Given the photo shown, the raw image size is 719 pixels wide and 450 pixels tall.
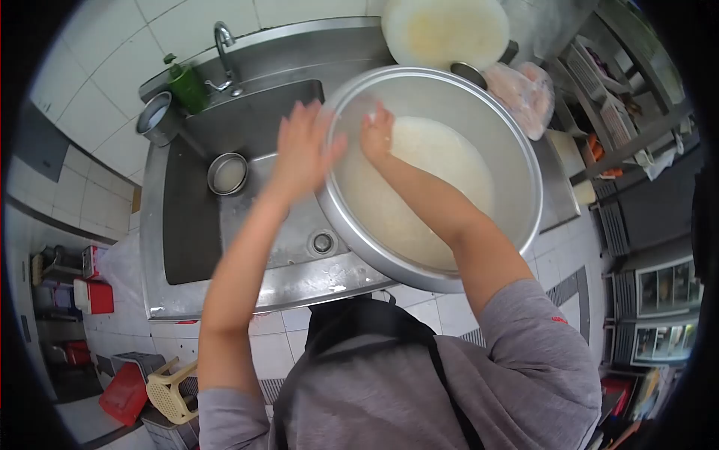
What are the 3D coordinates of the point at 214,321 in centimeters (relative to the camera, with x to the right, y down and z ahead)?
(-17.2, 11.3, 21.5)

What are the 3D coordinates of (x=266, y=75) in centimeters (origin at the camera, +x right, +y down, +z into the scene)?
(-28.9, -46.3, 55.4)

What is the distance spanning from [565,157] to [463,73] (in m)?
0.572

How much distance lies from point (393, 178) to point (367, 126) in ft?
0.439

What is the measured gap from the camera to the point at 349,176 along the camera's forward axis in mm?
467

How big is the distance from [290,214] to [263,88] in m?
0.442

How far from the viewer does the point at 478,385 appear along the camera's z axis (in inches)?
5.24

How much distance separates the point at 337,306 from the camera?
0.432 m

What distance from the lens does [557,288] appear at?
1315 millimetres

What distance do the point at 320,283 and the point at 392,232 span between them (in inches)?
7.00

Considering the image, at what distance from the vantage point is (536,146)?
22.76 inches

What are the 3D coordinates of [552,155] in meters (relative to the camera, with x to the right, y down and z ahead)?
(0.683, -0.251, 0.575)

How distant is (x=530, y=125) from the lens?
529 mm

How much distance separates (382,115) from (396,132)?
11.0 cm

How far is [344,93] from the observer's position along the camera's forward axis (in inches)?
14.31

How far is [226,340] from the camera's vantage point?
0.690ft

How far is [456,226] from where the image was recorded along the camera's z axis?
266 mm
